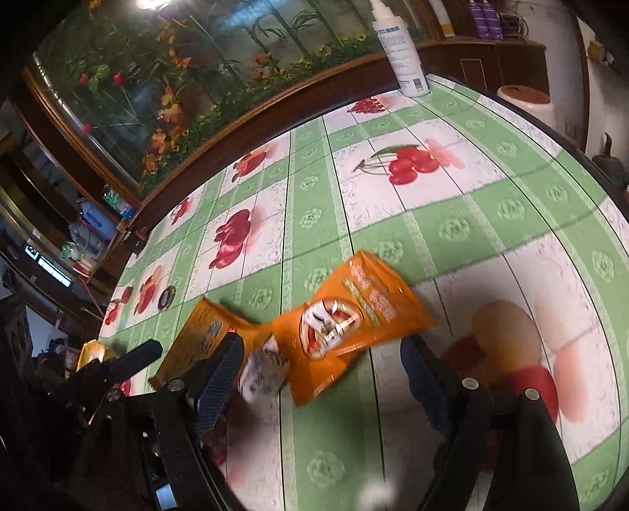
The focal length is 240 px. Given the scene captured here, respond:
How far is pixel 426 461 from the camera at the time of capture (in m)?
0.079

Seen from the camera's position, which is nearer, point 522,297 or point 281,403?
point 522,297

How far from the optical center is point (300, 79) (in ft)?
2.584

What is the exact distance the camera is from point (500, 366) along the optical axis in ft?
0.288

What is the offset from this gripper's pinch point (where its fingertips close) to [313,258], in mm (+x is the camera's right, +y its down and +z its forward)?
(-7, -45, 55)

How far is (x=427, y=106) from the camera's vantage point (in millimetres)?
241

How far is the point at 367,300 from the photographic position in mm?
119

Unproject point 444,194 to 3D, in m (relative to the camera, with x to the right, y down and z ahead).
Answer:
(0.092, -0.057, 0.158)

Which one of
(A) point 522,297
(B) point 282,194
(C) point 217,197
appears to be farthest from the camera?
(C) point 217,197

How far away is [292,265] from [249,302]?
4.7 centimetres

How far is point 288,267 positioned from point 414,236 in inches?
3.89

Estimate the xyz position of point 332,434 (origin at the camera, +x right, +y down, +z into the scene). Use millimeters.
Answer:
(6, 88, 108)

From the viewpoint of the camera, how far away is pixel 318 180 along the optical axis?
0.792ft

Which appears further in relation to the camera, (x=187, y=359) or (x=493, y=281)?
(x=187, y=359)

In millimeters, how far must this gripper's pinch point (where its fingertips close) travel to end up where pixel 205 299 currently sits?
113

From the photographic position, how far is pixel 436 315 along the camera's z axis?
119 millimetres

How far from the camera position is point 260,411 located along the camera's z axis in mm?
133

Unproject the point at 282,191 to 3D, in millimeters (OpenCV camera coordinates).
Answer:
(-44, -90, 265)

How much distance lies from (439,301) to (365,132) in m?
0.232

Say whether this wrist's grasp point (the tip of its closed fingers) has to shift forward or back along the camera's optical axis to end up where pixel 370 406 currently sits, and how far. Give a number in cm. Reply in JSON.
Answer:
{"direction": "back", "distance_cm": 2.0}

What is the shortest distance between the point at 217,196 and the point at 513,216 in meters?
0.398

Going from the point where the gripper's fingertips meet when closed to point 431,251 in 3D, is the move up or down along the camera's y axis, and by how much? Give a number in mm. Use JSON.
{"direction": "up", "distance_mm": 48}

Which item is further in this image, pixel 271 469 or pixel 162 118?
pixel 162 118

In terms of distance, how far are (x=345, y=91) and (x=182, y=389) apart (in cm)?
110.1

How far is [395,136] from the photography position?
0.749ft

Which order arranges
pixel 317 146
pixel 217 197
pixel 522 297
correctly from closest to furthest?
pixel 522 297, pixel 317 146, pixel 217 197
